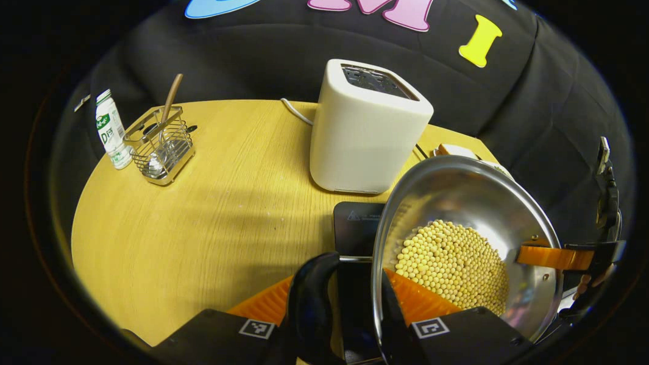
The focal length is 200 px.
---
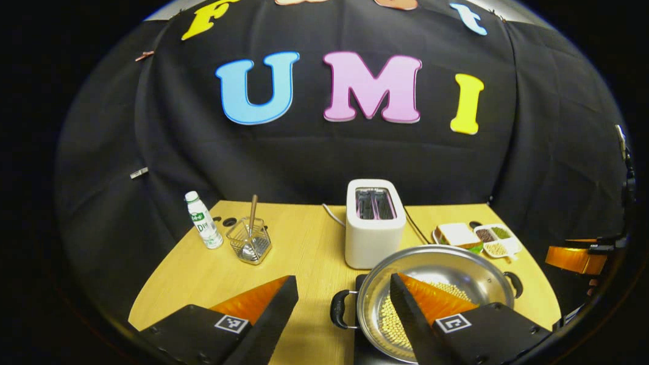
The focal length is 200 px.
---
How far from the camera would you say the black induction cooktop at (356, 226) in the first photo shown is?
0.190 metres

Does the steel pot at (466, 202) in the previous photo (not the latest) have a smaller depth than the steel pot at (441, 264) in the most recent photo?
yes

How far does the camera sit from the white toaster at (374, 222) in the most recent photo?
0.354 metres

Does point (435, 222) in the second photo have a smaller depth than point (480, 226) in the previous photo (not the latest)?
no

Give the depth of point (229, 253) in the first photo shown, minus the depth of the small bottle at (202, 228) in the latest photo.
-0.270 metres

